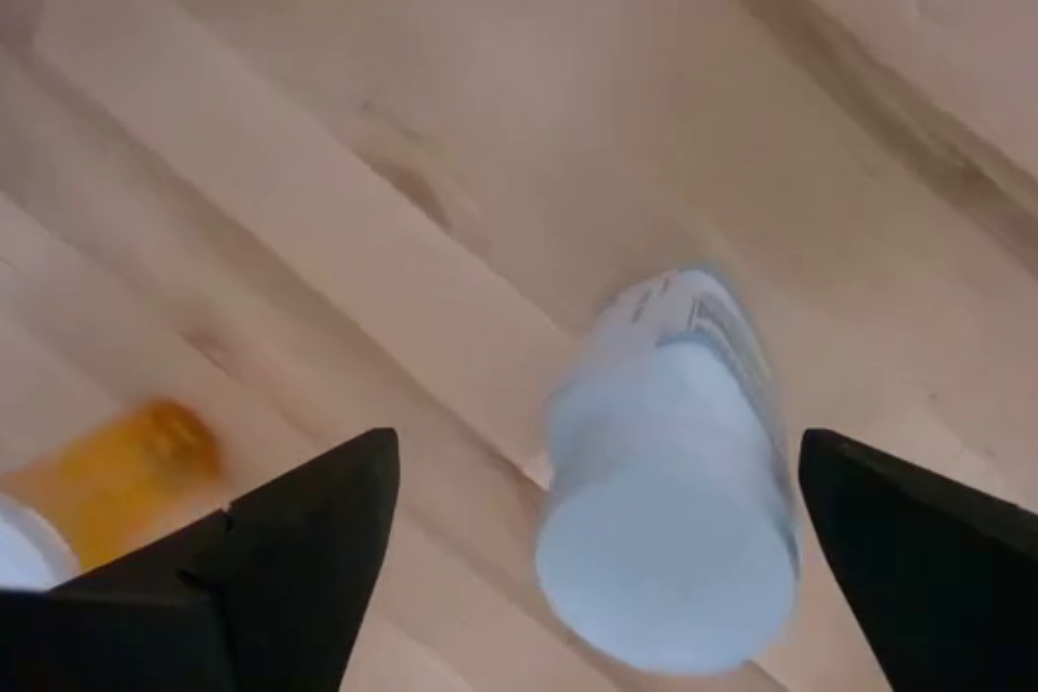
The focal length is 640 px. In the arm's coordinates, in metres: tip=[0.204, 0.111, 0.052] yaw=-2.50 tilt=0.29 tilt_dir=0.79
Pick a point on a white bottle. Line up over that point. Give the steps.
White bottle: at (670, 500)
Where the gripper would land: (608, 450)
Gap right in the image ≈ 0.012 m
Gap up in the image ≈ 0.007 m, ignoring height (the point only appears below the landing spot because of the viewpoint)
Image right, in the arm's axes = (cos(yaw), sin(yaw)) = (cos(-2.50), sin(-2.50)) = (-0.801, -0.598)
Image up, in the arm's axes = (-sin(yaw), cos(yaw)) = (0.598, -0.801)
Move = gap right · image right + gap up · image up = 0.012 · (-0.801, -0.598) + 0.007 · (0.598, -0.801) = (-0.005, -0.013) m
New position = tip + move = (0.204, 0.111) + (-0.005, -0.013) = (0.199, 0.098) m
Length of the move = √((-0.005)² + (-0.013)²) = 0.014 m
Lined up already (within 0.02 m)? 0.014 < 0.02, so yes
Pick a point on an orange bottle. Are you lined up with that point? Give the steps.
Orange bottle: at (104, 481)
Where the gripper would land: (608, 450)
Gap right in the image ≈ -0.157 m
Gap up in the image ≈ -0.054 m
Image right, in the arm's axes = (cos(yaw), sin(yaw)) = (cos(-2.50), sin(-2.50)) = (-0.801, -0.598)
Image up, in the arm's axes = (-sin(yaw), cos(yaw)) = (0.598, -0.801)
Move = gap right · image right + gap up · image up = -0.157 · (-0.801, -0.598) + (-0.054) · (0.598, -0.801) = (0.093, 0.137) m
New position = tip + move = (0.204, 0.111) + (0.093, 0.137) = (0.297, 0.248) m
Length of the move = √(0.093² + 0.137²) = 0.166 m
Lined up (within 0.02 m)? 0.166 ≥ 0.02, so no
